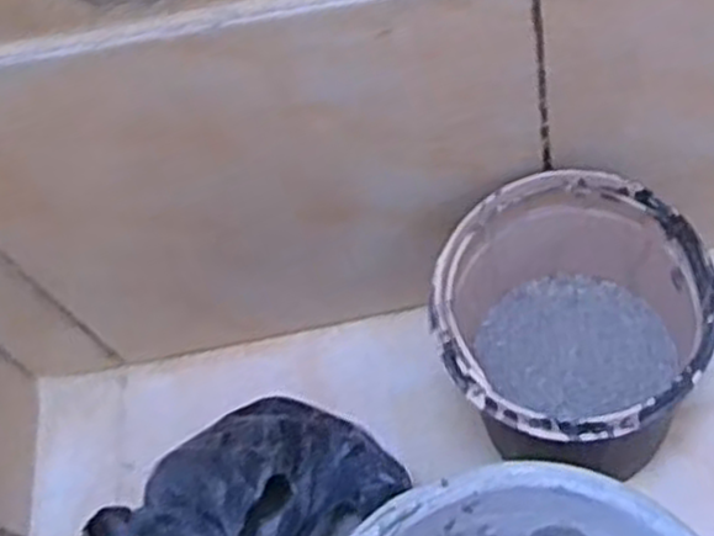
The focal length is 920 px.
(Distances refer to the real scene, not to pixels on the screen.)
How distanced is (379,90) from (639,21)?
6.85 inches

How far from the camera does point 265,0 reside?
538 mm

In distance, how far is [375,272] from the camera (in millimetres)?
808

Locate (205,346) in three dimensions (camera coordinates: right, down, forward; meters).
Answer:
(-0.128, 0.066, 0.886)

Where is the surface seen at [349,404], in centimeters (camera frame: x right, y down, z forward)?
(-0.1, 11.3, 82.5)

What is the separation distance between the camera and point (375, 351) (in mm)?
839

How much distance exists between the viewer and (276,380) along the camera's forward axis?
861 millimetres

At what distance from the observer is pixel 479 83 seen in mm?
602

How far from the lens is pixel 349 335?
85.7 centimetres

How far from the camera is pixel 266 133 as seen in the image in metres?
0.627

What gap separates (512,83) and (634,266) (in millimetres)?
221

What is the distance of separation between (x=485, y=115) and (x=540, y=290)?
19.3cm

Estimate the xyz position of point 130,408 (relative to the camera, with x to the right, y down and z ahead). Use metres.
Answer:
(-0.188, 0.116, 0.884)

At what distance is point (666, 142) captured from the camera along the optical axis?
67.0 centimetres

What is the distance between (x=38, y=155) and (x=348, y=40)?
0.222m

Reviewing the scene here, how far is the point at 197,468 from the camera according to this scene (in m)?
0.720

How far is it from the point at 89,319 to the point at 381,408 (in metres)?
0.248

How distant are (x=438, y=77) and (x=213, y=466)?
32.4 cm
